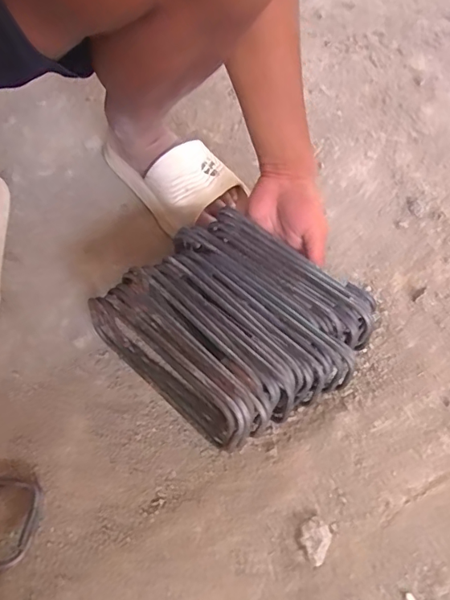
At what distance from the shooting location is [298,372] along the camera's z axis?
449mm

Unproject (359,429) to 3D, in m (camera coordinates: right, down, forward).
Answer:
(0.138, 0.133, 0.489)

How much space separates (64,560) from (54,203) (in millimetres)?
443

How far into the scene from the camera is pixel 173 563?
16.85 inches

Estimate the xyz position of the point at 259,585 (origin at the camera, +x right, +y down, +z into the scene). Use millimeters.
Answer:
(30, 251, 418)

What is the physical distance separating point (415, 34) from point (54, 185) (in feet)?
2.283

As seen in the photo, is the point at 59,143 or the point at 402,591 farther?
the point at 59,143

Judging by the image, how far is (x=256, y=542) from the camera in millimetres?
436

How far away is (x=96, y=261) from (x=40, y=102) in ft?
1.101

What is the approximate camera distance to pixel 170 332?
0.462 metres

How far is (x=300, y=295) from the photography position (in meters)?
0.485

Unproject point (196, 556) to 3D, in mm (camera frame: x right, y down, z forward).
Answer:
(-26, 232, 431)

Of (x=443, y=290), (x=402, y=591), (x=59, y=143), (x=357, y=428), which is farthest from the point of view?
(x=59, y=143)

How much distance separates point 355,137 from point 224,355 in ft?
1.448

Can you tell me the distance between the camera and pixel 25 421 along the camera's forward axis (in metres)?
0.496

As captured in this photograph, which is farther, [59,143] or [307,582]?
[59,143]

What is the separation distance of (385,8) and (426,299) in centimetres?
65.4

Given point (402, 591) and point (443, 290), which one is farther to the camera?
point (443, 290)

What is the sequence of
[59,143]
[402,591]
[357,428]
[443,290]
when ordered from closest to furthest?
[402,591] < [357,428] < [443,290] < [59,143]

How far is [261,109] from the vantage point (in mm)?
486

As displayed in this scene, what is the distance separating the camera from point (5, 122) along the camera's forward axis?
74.0 cm

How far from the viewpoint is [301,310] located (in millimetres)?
478

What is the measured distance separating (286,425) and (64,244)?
0.368 metres
